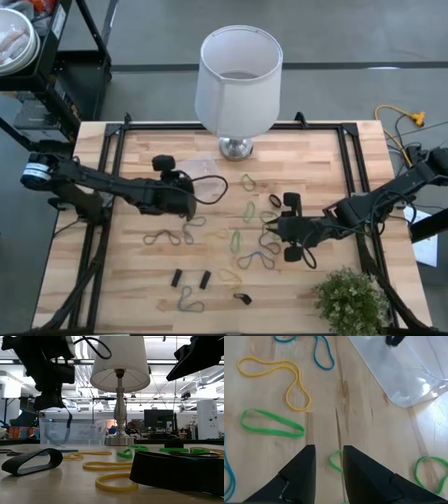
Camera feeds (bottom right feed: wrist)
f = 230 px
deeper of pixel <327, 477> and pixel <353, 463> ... pixel <327, 477>
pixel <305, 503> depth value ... 6.0 centimeters
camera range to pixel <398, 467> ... 30.3 centimeters
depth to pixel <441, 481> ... 31.6 centimeters
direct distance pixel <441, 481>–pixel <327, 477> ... 16.1 centimeters
